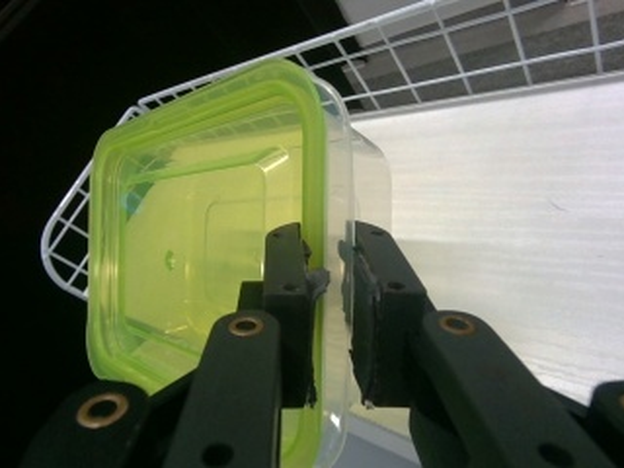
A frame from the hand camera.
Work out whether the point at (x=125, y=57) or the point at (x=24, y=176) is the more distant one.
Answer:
The point at (x=125, y=57) is the more distant one.
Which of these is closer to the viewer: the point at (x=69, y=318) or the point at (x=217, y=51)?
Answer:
I'd say the point at (x=69, y=318).
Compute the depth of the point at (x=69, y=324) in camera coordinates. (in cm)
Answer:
Looks like 113.8 centimetres.
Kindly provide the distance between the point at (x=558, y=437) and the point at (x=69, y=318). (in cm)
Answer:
I'd say 131.5 centimetres.
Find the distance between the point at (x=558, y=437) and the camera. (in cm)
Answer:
About 5.0 centimetres from the camera.
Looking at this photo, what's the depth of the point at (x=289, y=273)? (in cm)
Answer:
It's 8.5 centimetres away.
